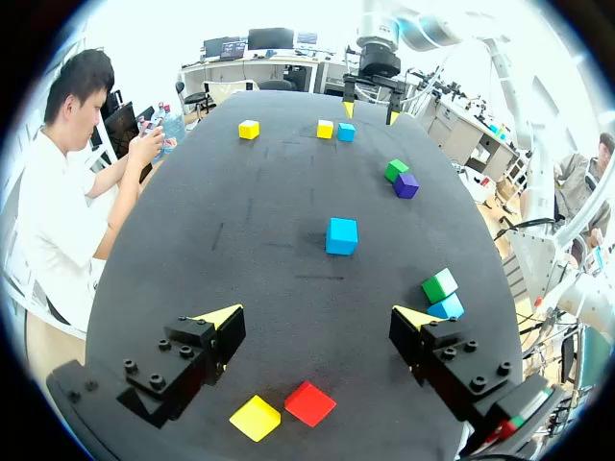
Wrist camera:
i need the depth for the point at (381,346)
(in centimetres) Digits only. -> 18.2
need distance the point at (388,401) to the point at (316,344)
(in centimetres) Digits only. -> 10.3
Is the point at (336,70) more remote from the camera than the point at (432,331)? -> yes
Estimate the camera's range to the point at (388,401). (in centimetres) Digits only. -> 14.5
